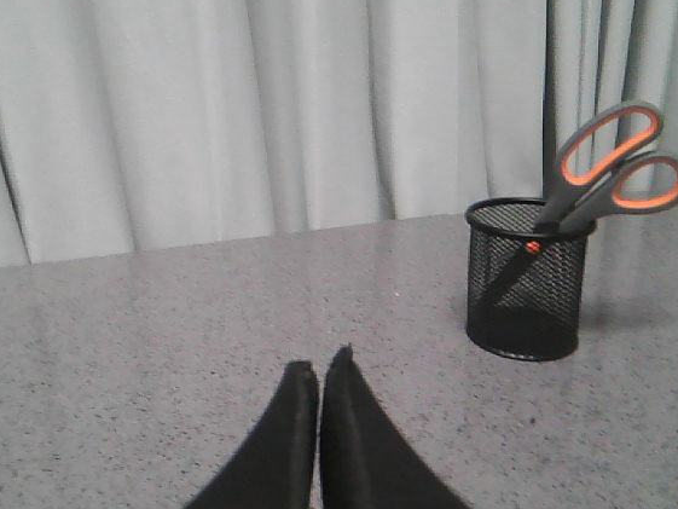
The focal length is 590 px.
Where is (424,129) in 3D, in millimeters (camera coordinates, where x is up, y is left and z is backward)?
(149, -102, -711)

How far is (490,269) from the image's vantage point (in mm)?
425

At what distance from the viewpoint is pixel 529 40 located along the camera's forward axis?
0.744 m

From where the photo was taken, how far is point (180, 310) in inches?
20.36

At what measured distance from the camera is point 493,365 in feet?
1.413

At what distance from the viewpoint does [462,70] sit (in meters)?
0.693

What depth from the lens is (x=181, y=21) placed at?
23.24 inches

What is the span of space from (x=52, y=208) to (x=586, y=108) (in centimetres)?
65.7

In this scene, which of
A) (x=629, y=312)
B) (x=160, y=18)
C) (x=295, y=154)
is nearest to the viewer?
(x=629, y=312)

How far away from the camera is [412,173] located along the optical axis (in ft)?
2.397

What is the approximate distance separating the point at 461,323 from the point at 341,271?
0.480 ft

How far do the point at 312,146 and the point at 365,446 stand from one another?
0.611m

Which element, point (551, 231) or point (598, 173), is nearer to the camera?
point (598, 173)

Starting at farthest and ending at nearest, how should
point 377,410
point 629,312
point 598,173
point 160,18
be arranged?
point 160,18 > point 629,312 > point 598,173 > point 377,410

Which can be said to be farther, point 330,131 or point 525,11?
point 525,11

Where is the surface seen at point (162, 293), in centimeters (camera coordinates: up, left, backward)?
(-3.6, 16.4, -55.0)

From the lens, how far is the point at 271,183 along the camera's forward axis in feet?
2.262

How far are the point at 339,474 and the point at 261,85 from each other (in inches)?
23.92

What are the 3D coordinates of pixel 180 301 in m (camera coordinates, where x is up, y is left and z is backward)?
(-0.042, 0.143, -0.534)

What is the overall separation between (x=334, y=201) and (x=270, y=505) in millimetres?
644

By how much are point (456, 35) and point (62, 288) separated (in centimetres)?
49.6

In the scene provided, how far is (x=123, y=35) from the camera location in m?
0.598

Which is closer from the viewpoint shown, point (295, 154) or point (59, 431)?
point (59, 431)
